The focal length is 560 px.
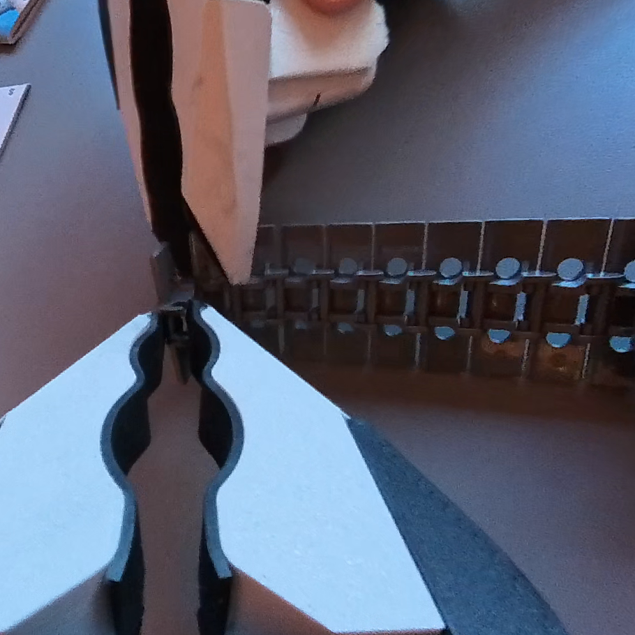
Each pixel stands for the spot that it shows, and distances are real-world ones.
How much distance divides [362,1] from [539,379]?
0.105 metres

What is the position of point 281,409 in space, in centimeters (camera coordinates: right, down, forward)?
(-0.7, 1.6, 9.9)

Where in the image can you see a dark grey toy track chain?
(490, 312)

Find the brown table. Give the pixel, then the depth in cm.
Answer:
[598, 603], 13.2 cm

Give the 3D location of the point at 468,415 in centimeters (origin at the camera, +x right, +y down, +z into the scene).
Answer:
(3.5, 2.6, 15.2)

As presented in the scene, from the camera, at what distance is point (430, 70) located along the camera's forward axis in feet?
0.661

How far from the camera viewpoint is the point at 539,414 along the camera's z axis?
0.150 m

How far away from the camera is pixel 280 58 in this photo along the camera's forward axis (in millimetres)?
143

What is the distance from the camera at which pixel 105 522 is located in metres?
0.070

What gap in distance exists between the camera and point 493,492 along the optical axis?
0.144m

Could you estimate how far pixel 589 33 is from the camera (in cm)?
19.5

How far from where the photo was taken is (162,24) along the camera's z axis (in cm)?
16.1

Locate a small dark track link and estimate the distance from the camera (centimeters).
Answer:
(174, 327), 13.5 centimeters

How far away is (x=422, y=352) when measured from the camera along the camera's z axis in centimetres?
15.4
